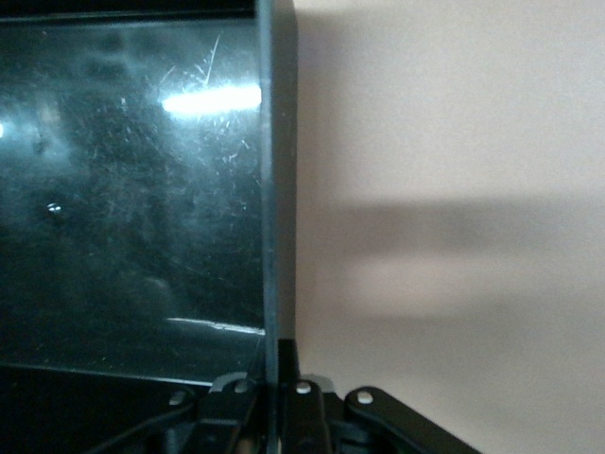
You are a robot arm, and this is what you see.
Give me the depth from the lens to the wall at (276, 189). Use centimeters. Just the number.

11.7

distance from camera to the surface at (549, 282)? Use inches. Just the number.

7.7

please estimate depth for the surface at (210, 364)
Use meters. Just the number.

0.233

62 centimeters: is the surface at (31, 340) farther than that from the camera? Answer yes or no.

no

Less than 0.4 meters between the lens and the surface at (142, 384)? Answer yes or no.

yes

